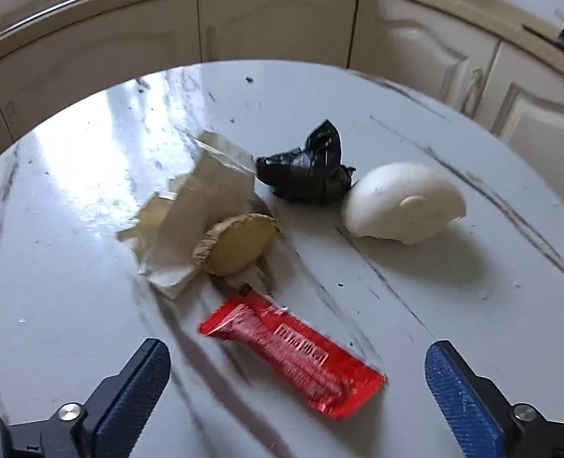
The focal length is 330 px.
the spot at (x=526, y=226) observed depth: 176 millimetres
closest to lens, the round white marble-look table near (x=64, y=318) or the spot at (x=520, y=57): The round white marble-look table near (x=64, y=318)
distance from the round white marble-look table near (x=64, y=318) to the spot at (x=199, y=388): 79 millimetres
